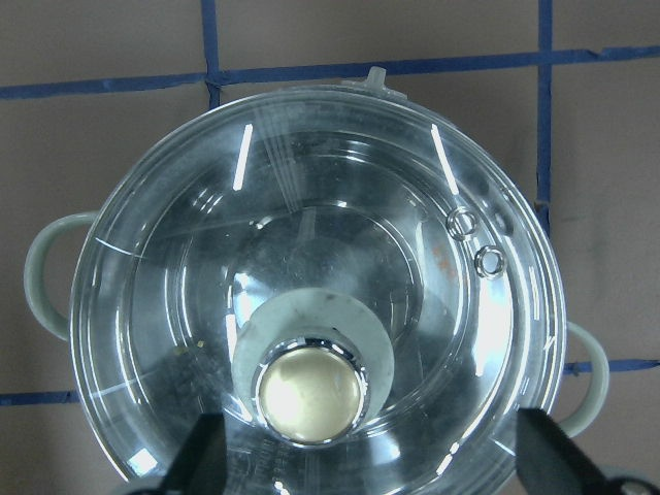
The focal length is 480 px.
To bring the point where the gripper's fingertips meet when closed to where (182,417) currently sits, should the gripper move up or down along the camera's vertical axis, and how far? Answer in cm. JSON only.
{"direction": "down", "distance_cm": 3.5}

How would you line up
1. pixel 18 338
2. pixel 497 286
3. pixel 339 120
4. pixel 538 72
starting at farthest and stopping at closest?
1. pixel 18 338
2. pixel 538 72
3. pixel 497 286
4. pixel 339 120

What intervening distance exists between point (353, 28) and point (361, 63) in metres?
0.03

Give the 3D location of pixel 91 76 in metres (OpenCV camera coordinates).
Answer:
(-0.174, -0.124, 0.346)

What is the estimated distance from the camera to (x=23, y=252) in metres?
0.36

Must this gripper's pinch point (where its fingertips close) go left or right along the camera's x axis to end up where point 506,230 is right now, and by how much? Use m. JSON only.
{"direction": "right", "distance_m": 0.073}

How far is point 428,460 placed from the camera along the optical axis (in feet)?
0.86

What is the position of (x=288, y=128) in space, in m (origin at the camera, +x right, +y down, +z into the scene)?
(-0.022, -0.059, 0.236)

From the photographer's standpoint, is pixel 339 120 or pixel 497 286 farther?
pixel 497 286

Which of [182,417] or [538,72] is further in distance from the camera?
[538,72]

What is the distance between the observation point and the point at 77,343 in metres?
0.23

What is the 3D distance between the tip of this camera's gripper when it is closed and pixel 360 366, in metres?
0.02

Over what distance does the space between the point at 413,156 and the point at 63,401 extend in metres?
0.34

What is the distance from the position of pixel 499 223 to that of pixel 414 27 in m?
0.18

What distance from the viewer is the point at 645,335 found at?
14.65 inches

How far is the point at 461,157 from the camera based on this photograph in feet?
0.75

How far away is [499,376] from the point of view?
255 mm

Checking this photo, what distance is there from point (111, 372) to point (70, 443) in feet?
0.65

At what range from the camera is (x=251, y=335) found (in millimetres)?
198

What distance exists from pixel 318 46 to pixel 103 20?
0.506 feet

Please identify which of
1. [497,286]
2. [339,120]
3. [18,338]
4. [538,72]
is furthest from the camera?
[18,338]

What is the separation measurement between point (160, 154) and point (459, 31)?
234 mm

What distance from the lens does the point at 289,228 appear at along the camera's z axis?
0.29 m

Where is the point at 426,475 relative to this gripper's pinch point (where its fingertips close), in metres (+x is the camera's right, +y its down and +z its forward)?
(0.039, 0.065, 0.098)

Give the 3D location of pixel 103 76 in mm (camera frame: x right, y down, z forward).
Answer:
(-165, -124, 346)

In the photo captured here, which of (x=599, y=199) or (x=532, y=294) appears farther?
(x=599, y=199)

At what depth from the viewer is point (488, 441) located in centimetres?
25.0
